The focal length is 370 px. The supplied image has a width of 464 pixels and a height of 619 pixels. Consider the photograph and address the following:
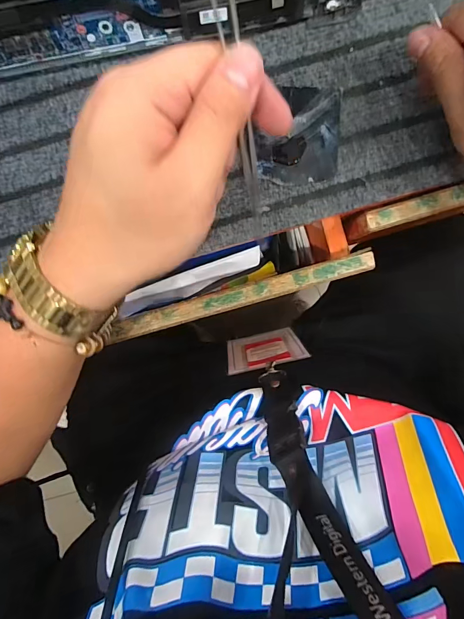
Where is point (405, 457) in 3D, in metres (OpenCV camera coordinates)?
(0.135, 0.115, 0.287)

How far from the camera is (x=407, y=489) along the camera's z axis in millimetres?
263

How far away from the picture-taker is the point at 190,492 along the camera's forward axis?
10.80 inches

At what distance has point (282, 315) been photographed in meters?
0.96

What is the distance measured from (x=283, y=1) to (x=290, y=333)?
353mm

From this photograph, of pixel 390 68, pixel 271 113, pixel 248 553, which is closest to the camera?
pixel 271 113

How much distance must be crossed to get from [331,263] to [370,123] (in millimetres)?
119

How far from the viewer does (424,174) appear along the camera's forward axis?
0.31 metres

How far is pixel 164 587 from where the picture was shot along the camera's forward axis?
214mm

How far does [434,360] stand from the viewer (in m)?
0.45

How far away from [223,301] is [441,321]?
31.3cm

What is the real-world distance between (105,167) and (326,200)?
21.2cm

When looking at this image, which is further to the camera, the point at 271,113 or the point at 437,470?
the point at 437,470

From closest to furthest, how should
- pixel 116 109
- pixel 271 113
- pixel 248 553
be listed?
pixel 116 109
pixel 271 113
pixel 248 553

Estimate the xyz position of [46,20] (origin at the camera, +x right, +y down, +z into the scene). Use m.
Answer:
(-0.134, -0.208, 0.266)

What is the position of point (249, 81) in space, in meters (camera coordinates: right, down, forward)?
(0.008, -0.100, 0.162)

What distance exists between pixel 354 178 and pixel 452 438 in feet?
0.73

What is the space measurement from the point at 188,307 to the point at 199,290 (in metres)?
0.07

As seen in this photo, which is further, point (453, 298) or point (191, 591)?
point (453, 298)

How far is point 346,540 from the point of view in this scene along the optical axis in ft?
0.78

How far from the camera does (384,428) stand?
1.045ft

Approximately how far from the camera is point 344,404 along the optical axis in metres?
0.34

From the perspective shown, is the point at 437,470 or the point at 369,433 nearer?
the point at 437,470
